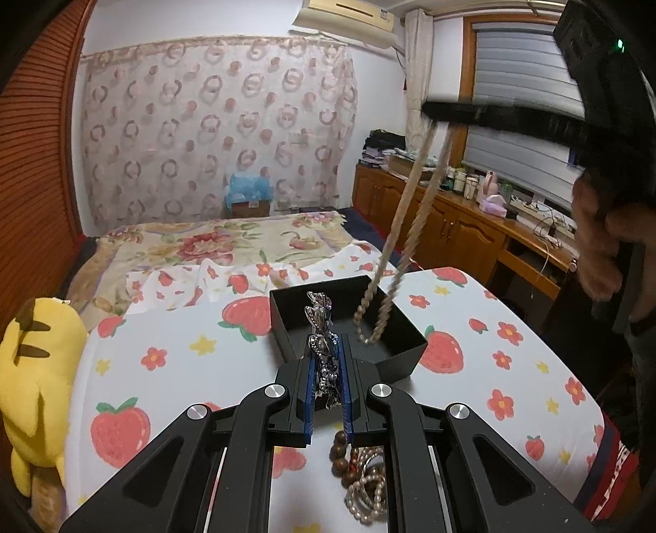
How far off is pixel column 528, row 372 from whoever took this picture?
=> Roughly 10.4 in
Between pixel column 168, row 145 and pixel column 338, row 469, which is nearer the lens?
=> Pixel column 338, row 469
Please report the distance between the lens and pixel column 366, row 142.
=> Roughly 81.1 in
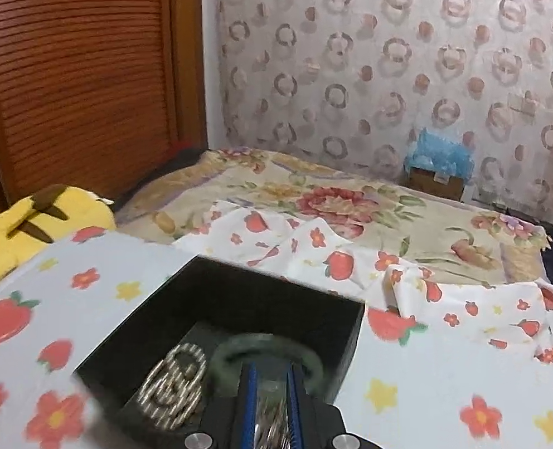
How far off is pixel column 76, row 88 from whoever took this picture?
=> Roughly 33.1 in
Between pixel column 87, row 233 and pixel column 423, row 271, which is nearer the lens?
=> Pixel column 87, row 233
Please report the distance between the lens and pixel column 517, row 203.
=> Roughly 63.9 in
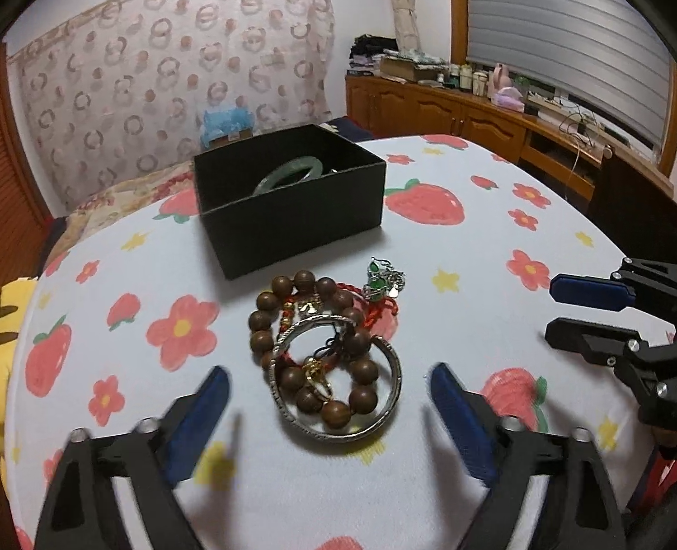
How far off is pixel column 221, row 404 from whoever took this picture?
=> Roughly 3.7 in
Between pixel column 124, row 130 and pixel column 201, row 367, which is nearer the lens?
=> Pixel column 201, row 367
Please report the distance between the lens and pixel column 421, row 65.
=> Roughly 48.7 in
